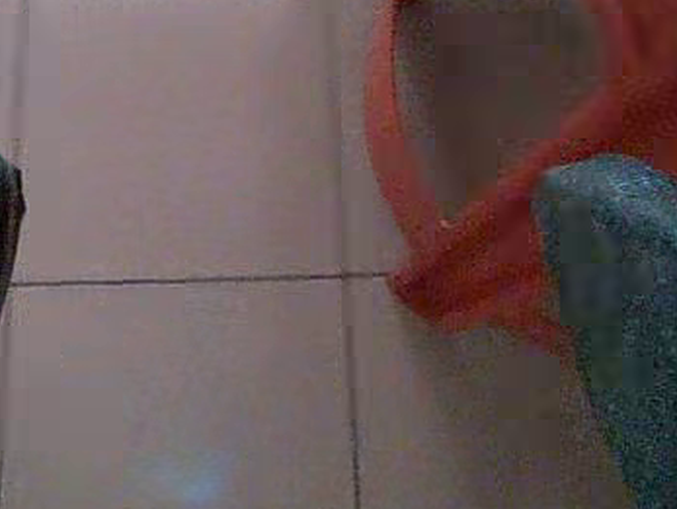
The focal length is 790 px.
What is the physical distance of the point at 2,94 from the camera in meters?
0.710

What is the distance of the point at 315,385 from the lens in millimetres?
700

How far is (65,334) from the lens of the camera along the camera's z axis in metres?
0.680

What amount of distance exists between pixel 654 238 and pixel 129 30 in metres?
0.730

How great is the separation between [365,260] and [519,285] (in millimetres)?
228

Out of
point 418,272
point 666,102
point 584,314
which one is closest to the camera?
point 584,314

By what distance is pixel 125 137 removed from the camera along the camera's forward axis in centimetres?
71.8

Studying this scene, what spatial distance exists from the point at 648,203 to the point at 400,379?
634 millimetres

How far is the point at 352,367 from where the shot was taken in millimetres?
707

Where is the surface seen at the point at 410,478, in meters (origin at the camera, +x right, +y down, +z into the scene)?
(0.058, 0.184, 0.696)

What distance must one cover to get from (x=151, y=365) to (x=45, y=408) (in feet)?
0.312

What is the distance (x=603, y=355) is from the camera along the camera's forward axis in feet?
0.301

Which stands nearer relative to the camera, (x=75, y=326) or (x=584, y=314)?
(x=584, y=314)

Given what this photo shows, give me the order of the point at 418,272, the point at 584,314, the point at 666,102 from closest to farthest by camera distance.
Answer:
the point at 584,314, the point at 666,102, the point at 418,272

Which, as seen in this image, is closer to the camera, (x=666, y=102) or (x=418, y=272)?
(x=666, y=102)

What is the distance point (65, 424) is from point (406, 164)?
1.177 ft

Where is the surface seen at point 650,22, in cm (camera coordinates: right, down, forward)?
(12.1, -9.1, 31.5)

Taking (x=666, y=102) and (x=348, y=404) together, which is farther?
(x=348, y=404)

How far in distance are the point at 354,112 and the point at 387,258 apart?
143 millimetres

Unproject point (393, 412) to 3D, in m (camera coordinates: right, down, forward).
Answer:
(0.044, 0.132, 0.703)

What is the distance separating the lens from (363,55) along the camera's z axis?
2.497 feet

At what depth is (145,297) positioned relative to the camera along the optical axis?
0.694 meters

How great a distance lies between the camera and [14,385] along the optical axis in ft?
2.190
